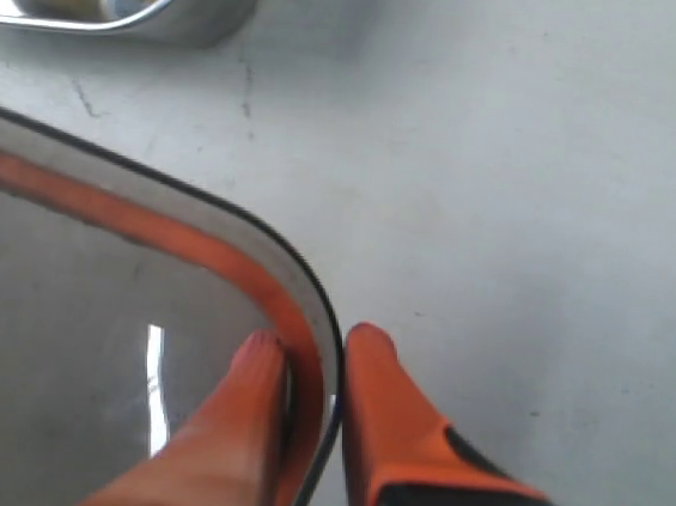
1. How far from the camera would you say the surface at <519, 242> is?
About 8.2 in from the camera.
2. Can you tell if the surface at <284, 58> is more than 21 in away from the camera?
No.
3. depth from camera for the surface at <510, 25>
Roughly 8.1 in from the viewpoint.
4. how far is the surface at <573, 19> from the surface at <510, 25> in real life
~0.8 in
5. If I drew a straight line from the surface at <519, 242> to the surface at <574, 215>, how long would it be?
About 0.8 in apart.
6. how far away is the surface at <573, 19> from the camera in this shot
Depth: 7.9 in.
